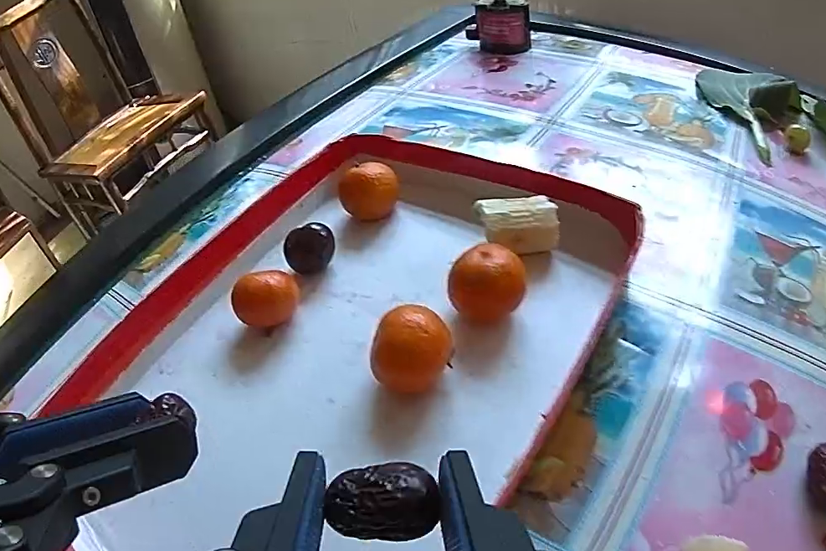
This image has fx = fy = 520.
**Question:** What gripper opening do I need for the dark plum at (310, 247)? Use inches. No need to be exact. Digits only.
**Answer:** 1

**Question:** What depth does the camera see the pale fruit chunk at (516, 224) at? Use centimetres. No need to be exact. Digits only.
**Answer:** 24

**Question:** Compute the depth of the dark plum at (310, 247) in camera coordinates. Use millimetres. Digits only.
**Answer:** 269

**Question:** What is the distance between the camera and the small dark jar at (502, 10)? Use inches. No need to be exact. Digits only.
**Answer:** 17

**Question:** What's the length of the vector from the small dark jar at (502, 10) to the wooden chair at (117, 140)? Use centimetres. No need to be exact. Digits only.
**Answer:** 118

